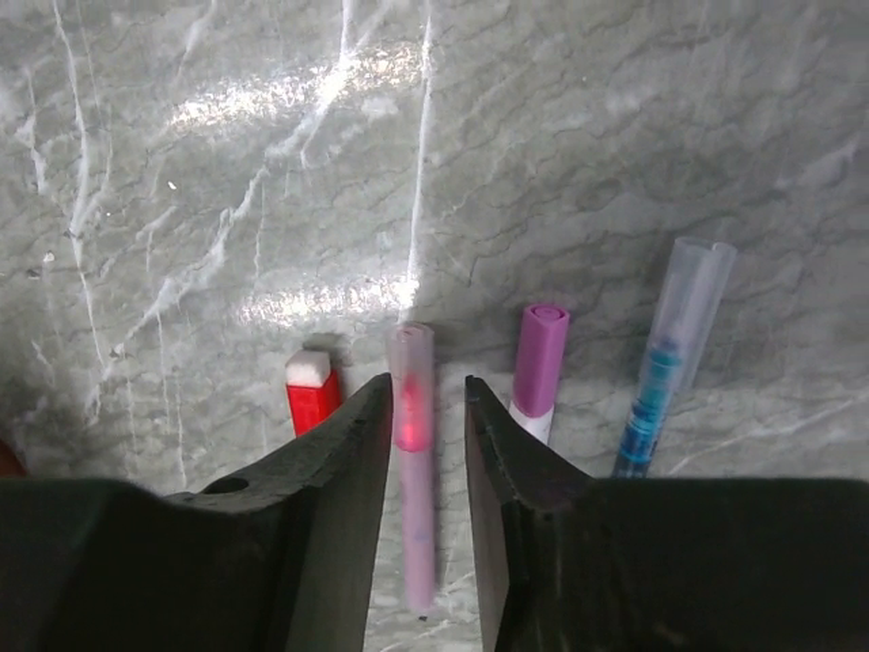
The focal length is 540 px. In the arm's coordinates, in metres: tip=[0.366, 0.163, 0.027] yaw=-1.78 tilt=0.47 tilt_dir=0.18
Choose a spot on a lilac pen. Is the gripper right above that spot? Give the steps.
Lilac pen: pixel (412, 340)
Spot straight below the gripper: (431, 375)
Error right in the image: about -0.006 m
Error up in the image: about 0.012 m
Image right, in the arm's axes = (cos(yaw), sin(yaw)) = (cos(-1.78), sin(-1.78)) = (-0.208, -0.978)
Image up, in the arm's axes = (-sin(yaw), cos(yaw)) = (0.978, -0.208)
Move = error right * image right + error up * image up = -0.006 * (-0.208, -0.978) + 0.012 * (0.978, -0.208) = (0.013, 0.003) m
Goal = tip + move = (0.366, 0.163) + (0.013, 0.003) = (0.379, 0.166) m
Distance to move = sqrt(0.013^2 + 0.003^2) = 0.013 m
Lined up (within 0.02 m)? 0.013 < 0.02, so yes
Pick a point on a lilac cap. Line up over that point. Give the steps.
Lilac cap: pixel (545, 319)
Spot straight below the gripper: (431, 375)
Error right in the image: about 0.030 m
Error up in the image: about 0.021 m
Image right, in the arm's axes = (cos(yaw), sin(yaw)) = (cos(-1.78), sin(-1.78)) = (-0.208, -0.978)
Image up, in the arm's axes = (-sin(yaw), cos(yaw)) = (0.978, -0.208)
Move = error right * image right + error up * image up = 0.030 * (-0.208, -0.978) + 0.021 * (0.978, -0.208) = (0.014, -0.034) m
Goal = tip + move = (0.366, 0.163) + (0.014, -0.034) = (0.380, 0.129) m
Distance to move = sqrt(0.014^2 + (-0.034)^2) = 0.037 m
Already lined up (within 0.02 m)? 0.037 >= 0.02, so no
